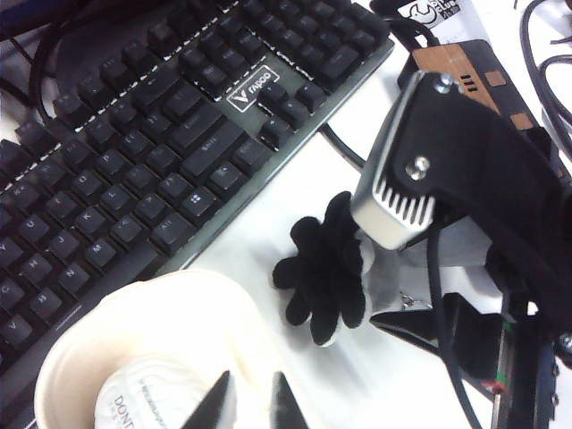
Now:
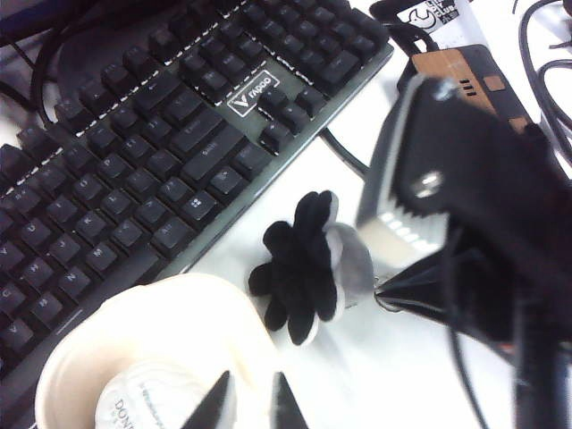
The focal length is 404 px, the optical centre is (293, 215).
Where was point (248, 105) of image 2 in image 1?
[247, 101]
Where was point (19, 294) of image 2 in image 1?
[18, 290]
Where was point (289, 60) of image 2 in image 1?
[288, 55]
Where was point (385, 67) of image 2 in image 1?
[386, 62]
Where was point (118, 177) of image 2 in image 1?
[117, 173]
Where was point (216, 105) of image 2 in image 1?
[216, 100]
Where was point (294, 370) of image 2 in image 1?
[294, 366]
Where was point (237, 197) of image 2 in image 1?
[237, 192]
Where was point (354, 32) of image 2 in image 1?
[354, 27]
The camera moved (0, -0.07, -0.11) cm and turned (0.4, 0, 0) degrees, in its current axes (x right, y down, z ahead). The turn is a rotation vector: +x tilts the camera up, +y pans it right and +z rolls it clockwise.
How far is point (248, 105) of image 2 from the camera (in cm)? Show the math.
Match in image 1: (247, 101)
Lens distortion: small
Without the rotation = (247, 101) rotated by (-0.4, 0, 0) degrees = (247, 104)
Disparity in x = 247 - 248 = -1 px, too small to triangulate
Depth: about 29.3 cm
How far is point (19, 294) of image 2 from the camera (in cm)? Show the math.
Match in image 1: (18, 290)
Lens distortion: small
Without the rotation = (18, 290) rotated by (-0.4, 0, 0) degrees = (18, 293)
Disparity in x = 18 - 19 = -1 px, too small to triangulate
Depth: about 22.4 cm
